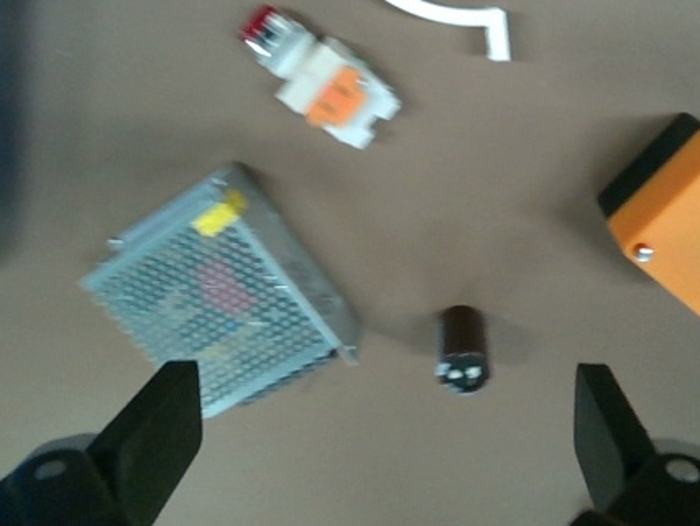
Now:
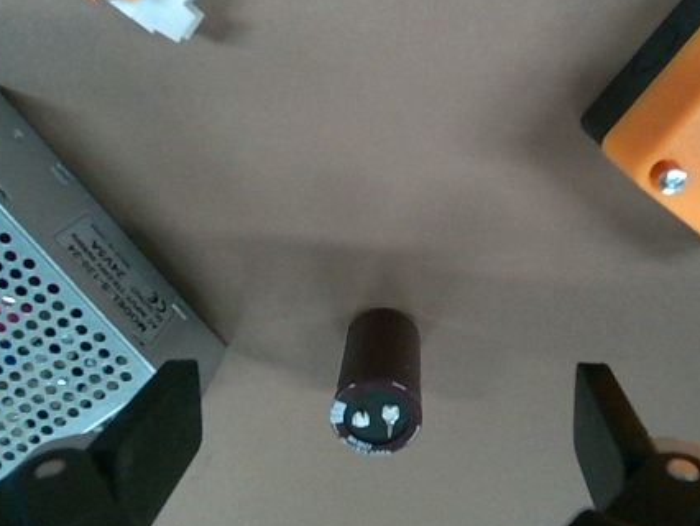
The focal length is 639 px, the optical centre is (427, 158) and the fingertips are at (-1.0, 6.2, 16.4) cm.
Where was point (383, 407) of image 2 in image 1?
[470, 367]
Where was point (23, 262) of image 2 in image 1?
[266, 274]
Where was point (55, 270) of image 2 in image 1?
[284, 280]
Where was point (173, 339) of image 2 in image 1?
[336, 320]
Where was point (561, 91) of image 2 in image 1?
[585, 179]
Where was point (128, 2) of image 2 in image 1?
[334, 128]
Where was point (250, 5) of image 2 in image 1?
[401, 123]
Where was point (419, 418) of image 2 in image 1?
[490, 374]
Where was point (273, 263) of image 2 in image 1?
[397, 275]
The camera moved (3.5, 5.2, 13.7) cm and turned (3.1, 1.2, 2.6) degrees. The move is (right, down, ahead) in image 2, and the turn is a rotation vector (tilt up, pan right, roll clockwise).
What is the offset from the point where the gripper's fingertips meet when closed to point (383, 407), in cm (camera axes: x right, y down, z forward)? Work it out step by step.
In image 1: (470, 367)
Lens distortion: small
Without the rotation = (470, 367) rotated by (-3.1, -1.2, -2.6) degrees = (468, 404)
Parallax in x = 468 − 383 = 85 px
Pixels from centre = 468 − 427 = 41 px
Depth = (focal length × move right − pixels from centre × move ahead) ÷ parallax = (639 × 3.5 − 41 × 13.7) ÷ 85 = (2236.5 − 561.7) ÷ 85 = 1674.8 ÷ 85 = 19.7 cm
Right of the camera = (x − centre x) × depth ÷ focal length = (383 − 427) × 19.7 ÷ 639 = -1.4 cm
Down from the camera = (y − centre y) × depth ÷ focal length = (407 − 158) × 19.7 ÷ 639 = 7.7 cm
Offset = (right, down, depth) − fingertips = (-1.4, 7.7, 19.7) − (-1.0, 6.2, 16.4) = (-0.4, 1.5, 3.3) cm
Between the fingers? no
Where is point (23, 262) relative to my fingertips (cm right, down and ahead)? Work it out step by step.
In image 1: (266, 274)
Lens distortion: small
Without the rotation = (266, 274) rotated by (-3.1, -1.2, -2.6) degrees = (256, 318)
Parallax in x = 256 − 23 = 233 px
Pixels from centre = 256 − 427 = -171 px
Depth = (focal length × move right − pixels from centre × move ahead) ÷ parallax = (639 × 3.5 − (-171) × 13.7) ÷ 233 = (2236.5 − (-2342.7)) ÷ 233 = 4579.2 ÷ 233 = 19.7 cm
Right of the camera = (x − centre x) × depth ÷ focal length = (23 − 427) × 19.7 ÷ 639 = -12.5 cm
Down from the camera = (y − centre y) × depth ÷ focal length = (262 − 158) × 19.7 ÷ 639 = 3.2 cm
Offset = (right, down, depth) − fingertips = (-12.5, 3.2, 19.7) − (-1.0, 6.2, 16.4) = (-11.5, -3.0, 3.3) cm
Between the fingers? no
